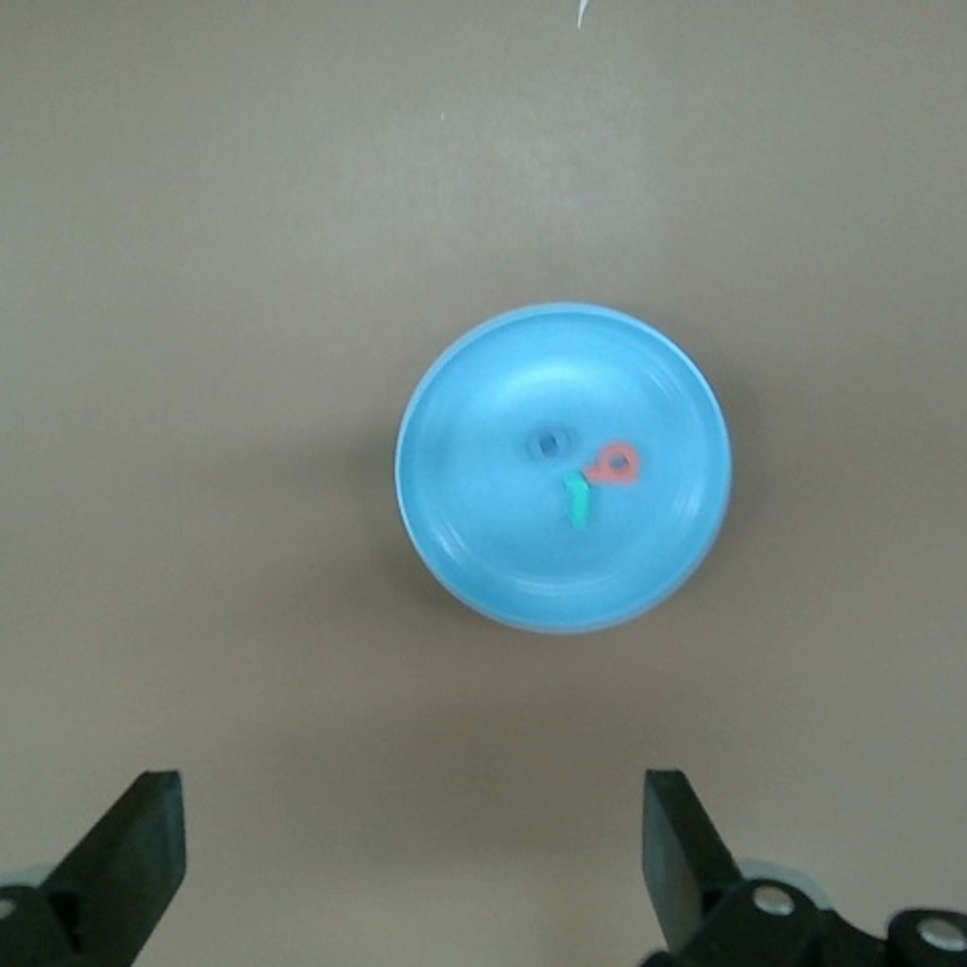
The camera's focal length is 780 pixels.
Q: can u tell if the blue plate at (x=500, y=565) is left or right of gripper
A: right
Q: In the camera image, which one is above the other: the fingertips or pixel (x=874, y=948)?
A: the fingertips
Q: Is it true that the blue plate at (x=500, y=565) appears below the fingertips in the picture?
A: no
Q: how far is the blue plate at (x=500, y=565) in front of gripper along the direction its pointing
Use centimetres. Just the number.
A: 32.9
